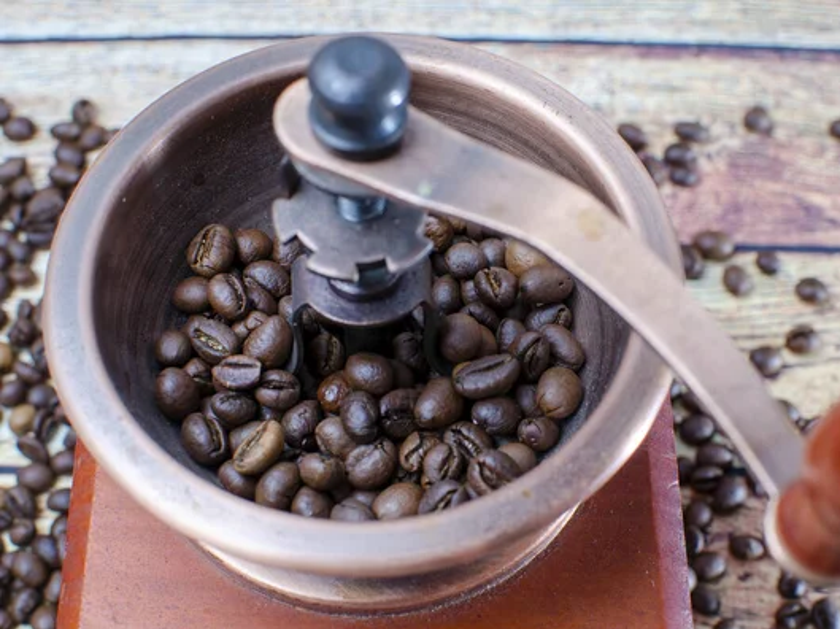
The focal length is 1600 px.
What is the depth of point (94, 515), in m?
0.326
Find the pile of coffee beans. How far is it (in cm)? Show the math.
Position in the image: (375, 391)
Edges: (156, 385), (575, 375)
Size in the image = √((575 − 156)² + (385 − 375)²) = 419 px
True size ≈ 8.2 cm
Depth = focal length × true size / size in the image = 1600 × 8.2 / 419 = 31.3 cm
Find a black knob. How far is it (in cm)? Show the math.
Position in the image: (359, 97)
Edges: (353, 37), (364, 158)
Size in the image = √((364 − 353)² + (158 − 37)²) = 121 px
True size ≈ 1.9 cm
Depth = focal length × true size / size in the image = 1600 × 1.9 / 121 = 25.1 cm
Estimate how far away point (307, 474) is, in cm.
30.3
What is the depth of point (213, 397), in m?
0.311
